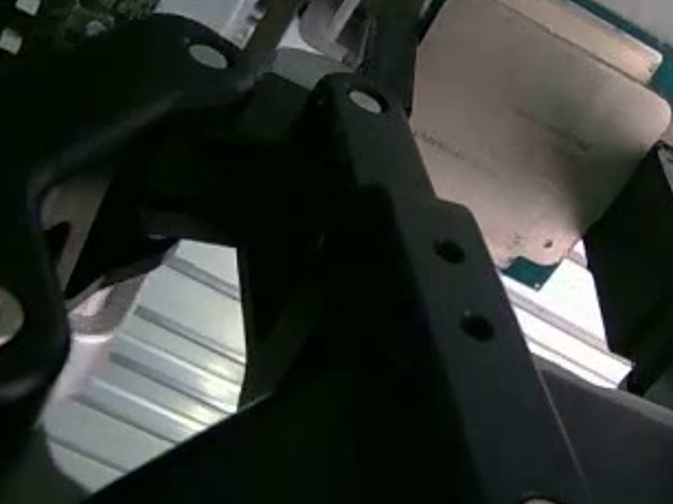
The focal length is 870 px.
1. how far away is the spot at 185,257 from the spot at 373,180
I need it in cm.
approx. 37.8 centimetres
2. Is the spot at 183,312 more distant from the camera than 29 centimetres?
yes
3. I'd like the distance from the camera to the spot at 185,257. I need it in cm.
approx. 46.2 centimetres
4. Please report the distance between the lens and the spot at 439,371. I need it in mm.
approx. 71 millimetres
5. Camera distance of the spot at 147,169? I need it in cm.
approx. 10.3 centimetres
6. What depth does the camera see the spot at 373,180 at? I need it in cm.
approx. 9.3 centimetres
